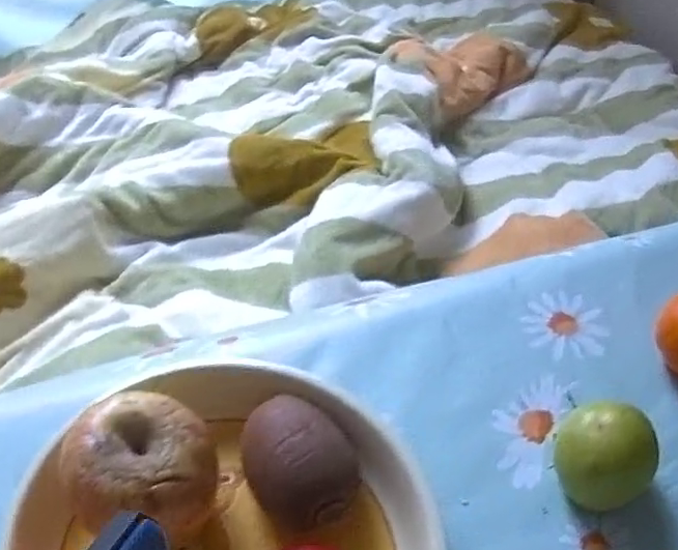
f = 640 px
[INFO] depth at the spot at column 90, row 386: 35.7 cm
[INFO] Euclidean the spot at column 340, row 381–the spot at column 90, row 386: 15.1 cm
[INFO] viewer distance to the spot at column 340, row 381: 34.3 cm
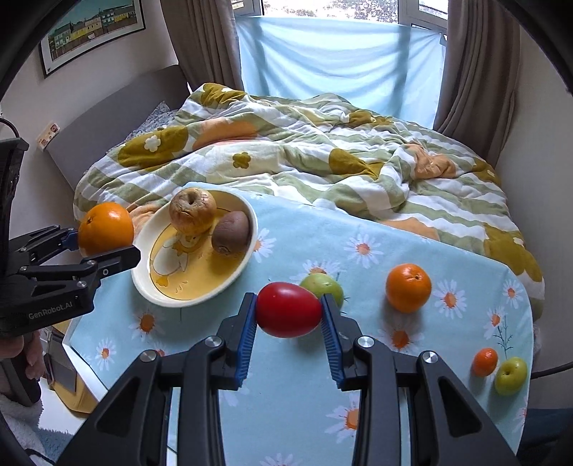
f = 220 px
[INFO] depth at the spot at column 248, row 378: 20.4 cm
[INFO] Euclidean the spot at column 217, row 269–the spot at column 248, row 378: 14.5 cm
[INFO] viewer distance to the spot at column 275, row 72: 115.0 cm
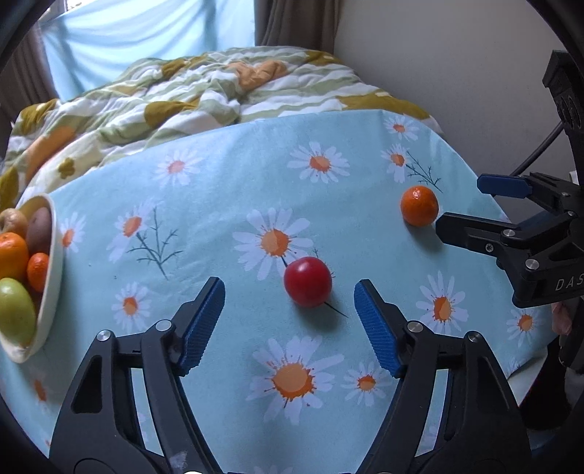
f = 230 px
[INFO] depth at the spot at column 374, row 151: 23.7 cm
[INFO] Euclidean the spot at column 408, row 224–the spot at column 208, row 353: 19.7 cm
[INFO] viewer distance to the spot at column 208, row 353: 12.6 cm
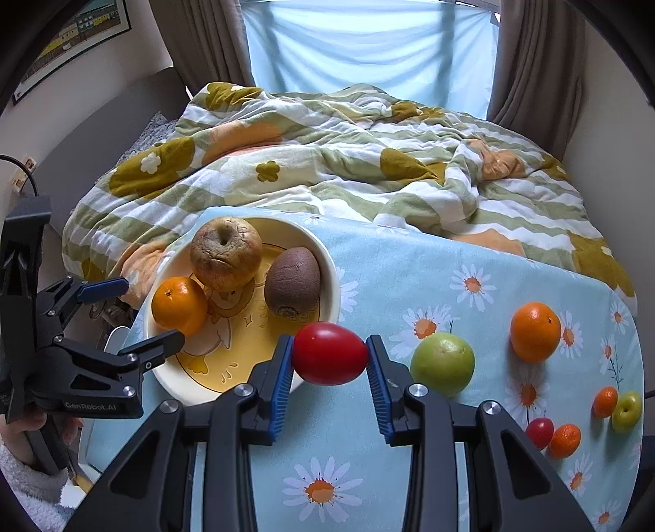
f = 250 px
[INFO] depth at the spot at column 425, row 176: 53.8 cm
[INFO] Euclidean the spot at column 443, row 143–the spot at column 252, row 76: 107.5 cm
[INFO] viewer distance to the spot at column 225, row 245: 20.8 cm
